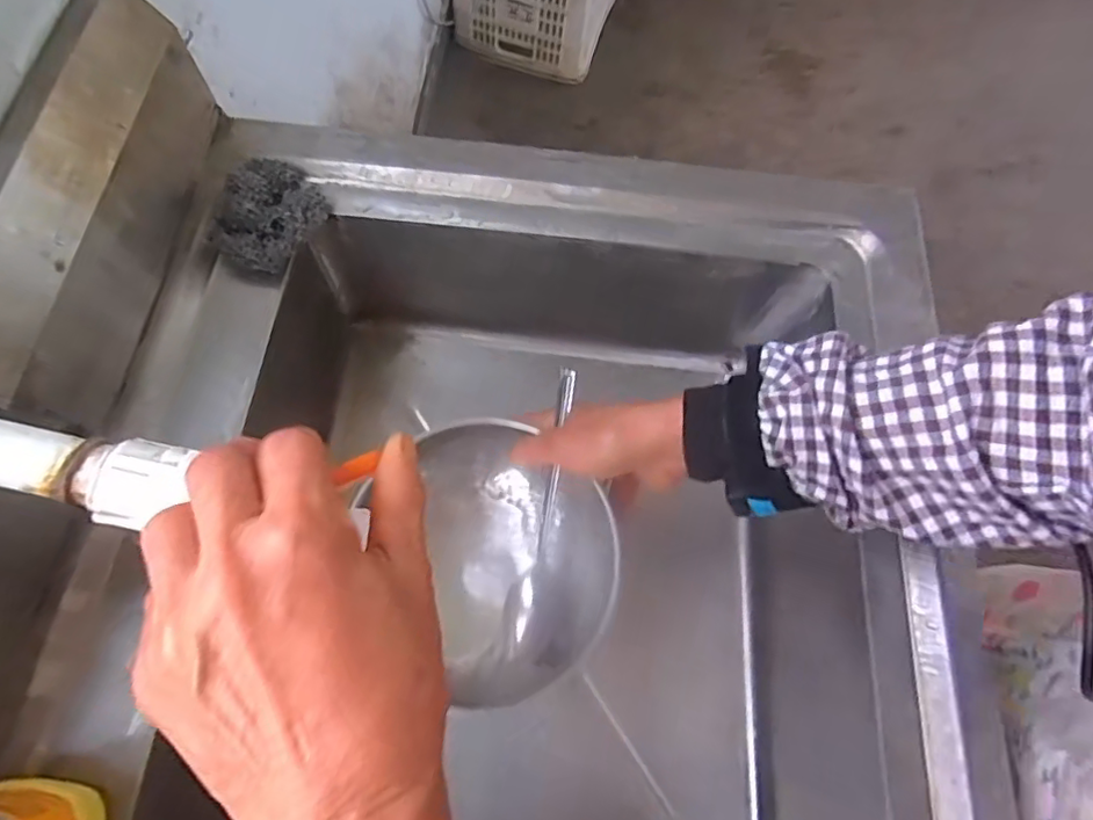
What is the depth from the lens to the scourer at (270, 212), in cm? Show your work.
Edge pixels: (301, 169), (224, 263)
Physical size across the view ≈ 9.1 cm
Size in pixels = sqrt((301 - 224)^2 + (263 - 169)^2) = 122 px
Focal length ≈ 650 px
Depth = focal length * physical size / size in pixels = 650 * 9.1 / 122 = 48.5 cm
